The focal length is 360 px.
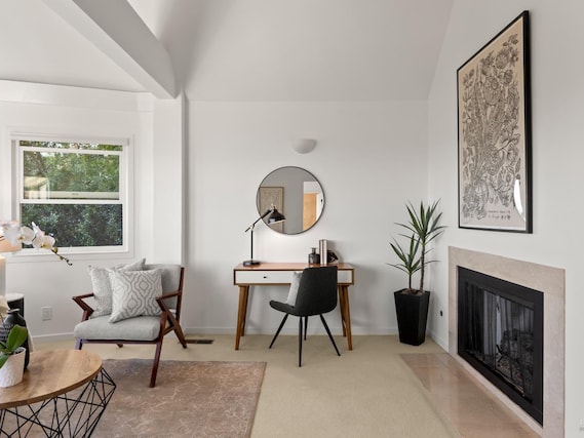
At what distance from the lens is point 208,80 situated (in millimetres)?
3675

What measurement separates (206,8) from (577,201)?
3.14 m

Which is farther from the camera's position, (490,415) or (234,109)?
(234,109)

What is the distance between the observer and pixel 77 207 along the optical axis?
3740 millimetres

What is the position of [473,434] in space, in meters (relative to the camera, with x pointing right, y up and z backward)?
(1.02, -1.21, -2.07)

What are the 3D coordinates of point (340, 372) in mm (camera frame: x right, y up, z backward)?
(382, -1219, -2892)

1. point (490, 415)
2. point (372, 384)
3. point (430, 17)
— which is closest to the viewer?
point (490, 415)

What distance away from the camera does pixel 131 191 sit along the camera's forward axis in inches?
150

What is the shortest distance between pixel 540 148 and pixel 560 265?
2.18 feet

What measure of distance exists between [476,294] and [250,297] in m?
2.14

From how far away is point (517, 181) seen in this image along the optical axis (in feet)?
7.41

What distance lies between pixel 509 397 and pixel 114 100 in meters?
4.23

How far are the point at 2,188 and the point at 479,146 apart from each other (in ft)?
14.0

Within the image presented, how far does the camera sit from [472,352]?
296 cm

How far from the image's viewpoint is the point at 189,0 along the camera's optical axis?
10.4ft

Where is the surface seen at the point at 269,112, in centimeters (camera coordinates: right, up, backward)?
(-24, 113, -385)

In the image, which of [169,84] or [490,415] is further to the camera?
[169,84]

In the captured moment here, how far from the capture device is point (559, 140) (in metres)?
1.95

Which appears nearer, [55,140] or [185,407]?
[185,407]

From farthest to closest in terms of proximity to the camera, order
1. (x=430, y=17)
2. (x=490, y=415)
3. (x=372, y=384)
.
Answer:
1. (x=430, y=17)
2. (x=372, y=384)
3. (x=490, y=415)

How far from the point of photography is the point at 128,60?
277 centimetres

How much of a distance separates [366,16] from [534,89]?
5.66 feet

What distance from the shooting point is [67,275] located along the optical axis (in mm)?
3637
